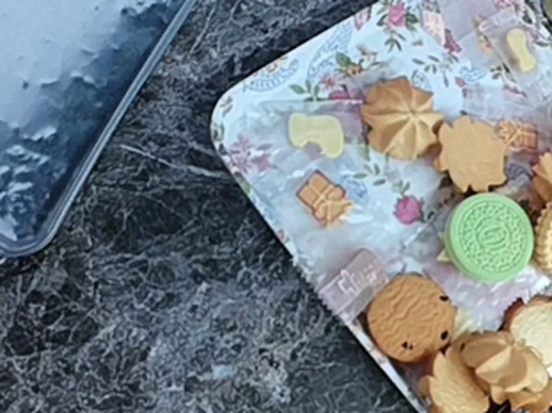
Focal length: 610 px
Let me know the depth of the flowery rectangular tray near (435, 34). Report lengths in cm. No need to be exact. 34 centimeters.
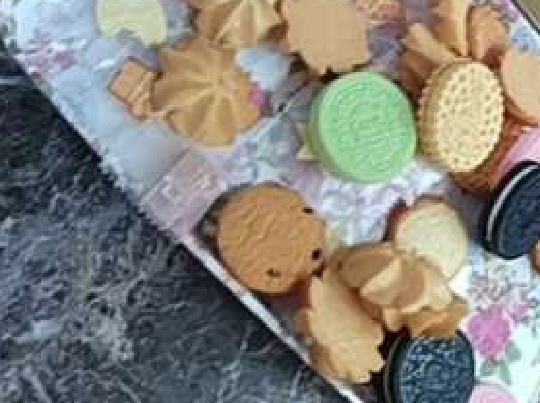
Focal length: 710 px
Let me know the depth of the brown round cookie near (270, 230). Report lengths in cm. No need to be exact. 25 centimeters.
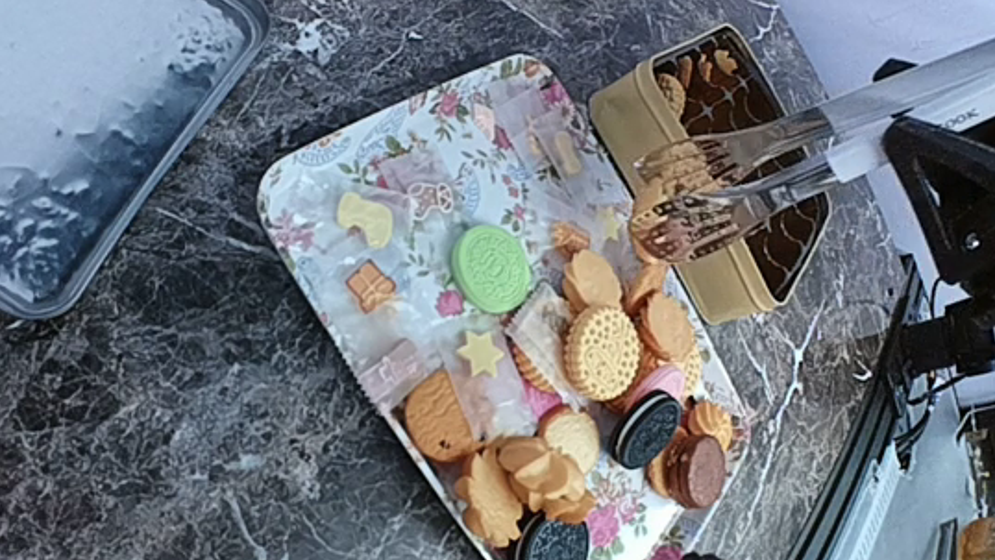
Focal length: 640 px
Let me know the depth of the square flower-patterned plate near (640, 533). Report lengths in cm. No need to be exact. 32 centimeters.
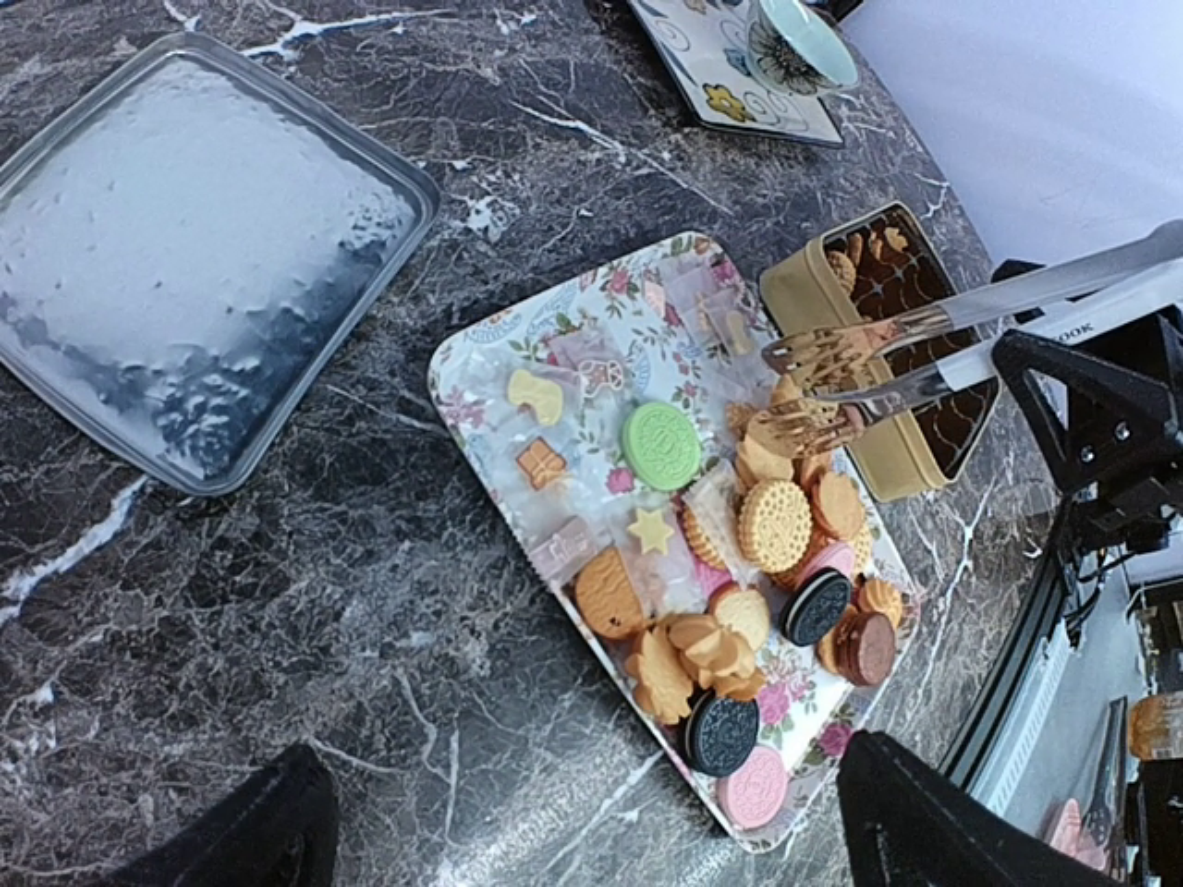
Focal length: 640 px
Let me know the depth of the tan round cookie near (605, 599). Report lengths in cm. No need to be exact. 27 centimeters.
